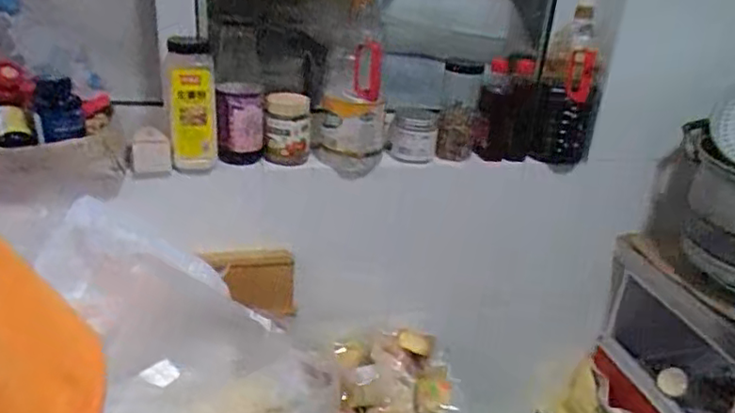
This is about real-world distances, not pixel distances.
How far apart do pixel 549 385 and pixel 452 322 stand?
0.993 ft

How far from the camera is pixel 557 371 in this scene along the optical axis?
57.92 inches

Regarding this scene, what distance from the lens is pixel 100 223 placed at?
837 mm

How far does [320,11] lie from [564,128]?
476mm

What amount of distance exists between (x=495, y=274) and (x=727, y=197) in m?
0.52

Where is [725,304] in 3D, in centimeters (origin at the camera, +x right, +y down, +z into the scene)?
(65.8, 18.0, 109.4)

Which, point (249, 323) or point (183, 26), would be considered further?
point (183, 26)

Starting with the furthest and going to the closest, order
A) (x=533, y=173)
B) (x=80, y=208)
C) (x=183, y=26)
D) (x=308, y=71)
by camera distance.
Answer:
(x=308, y=71) → (x=533, y=173) → (x=183, y=26) → (x=80, y=208)

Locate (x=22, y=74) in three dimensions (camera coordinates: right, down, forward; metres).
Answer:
(-0.483, -0.184, 0.900)

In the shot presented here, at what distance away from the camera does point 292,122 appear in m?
1.03

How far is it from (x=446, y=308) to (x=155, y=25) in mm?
842

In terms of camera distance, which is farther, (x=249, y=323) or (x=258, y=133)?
(x=258, y=133)

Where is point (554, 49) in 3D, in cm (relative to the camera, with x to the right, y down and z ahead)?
(32.1, -26.9, 104.6)

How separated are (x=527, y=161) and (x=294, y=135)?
449mm

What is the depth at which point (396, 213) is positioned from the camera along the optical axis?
1.20 meters

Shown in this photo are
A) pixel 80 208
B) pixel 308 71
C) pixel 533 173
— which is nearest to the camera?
pixel 80 208

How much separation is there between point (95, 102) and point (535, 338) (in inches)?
42.20

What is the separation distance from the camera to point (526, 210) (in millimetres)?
1264

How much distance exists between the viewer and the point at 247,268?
111.2 cm

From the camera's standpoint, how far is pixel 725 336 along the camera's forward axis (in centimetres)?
112.7

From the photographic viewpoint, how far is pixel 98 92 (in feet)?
3.44

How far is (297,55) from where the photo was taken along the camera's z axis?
1.33 meters

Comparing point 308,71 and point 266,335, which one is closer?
point 266,335
